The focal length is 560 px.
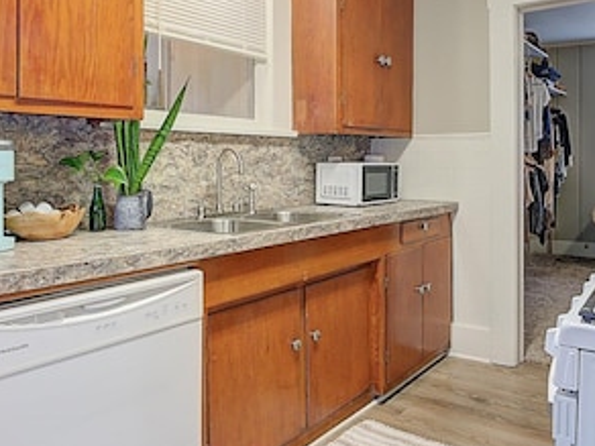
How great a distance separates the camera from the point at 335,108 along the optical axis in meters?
2.77

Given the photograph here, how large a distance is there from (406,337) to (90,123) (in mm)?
1742

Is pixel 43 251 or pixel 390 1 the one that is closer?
pixel 43 251

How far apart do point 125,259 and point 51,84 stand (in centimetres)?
58

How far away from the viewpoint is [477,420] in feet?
8.21

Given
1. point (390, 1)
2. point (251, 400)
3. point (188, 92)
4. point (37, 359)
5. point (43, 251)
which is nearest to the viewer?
point (37, 359)

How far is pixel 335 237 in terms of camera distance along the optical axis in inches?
90.1

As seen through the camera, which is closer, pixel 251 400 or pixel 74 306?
pixel 74 306

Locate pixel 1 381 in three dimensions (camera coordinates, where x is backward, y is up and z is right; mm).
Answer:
(-1322, -322, -607)

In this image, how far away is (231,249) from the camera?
179 centimetres

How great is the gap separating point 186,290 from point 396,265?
130cm

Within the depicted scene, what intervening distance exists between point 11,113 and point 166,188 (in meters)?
0.67

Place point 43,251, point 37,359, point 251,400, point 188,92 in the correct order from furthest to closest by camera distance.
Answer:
point 188,92 → point 251,400 → point 43,251 → point 37,359

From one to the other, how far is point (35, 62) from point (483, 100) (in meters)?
2.28

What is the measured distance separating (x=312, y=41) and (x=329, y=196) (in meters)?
0.81

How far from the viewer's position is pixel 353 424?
2520 mm

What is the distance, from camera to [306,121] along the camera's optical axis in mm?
2862

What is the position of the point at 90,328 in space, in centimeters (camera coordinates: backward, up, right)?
(-145, -24, -48)

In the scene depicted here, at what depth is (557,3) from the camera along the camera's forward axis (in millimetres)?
2755

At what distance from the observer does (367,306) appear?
2614 mm

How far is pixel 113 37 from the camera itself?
1.80 meters

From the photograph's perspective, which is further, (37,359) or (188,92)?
(188,92)

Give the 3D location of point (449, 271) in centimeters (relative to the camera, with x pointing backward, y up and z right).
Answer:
(-321, -27, 89)
